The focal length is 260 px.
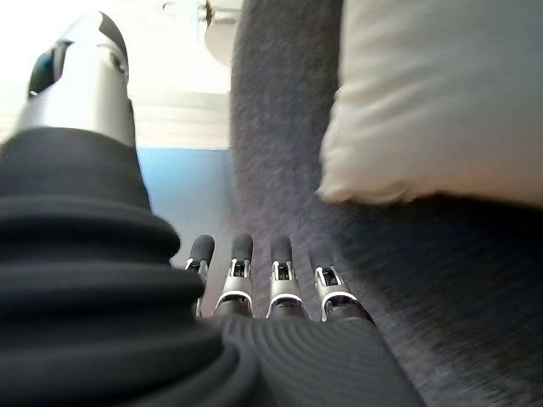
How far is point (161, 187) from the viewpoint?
0.633m

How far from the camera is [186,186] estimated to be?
25.48 inches

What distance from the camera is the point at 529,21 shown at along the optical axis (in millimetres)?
145

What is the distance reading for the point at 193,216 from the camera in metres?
0.639

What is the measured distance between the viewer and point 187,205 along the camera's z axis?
641 millimetres

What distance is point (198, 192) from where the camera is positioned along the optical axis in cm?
65.2
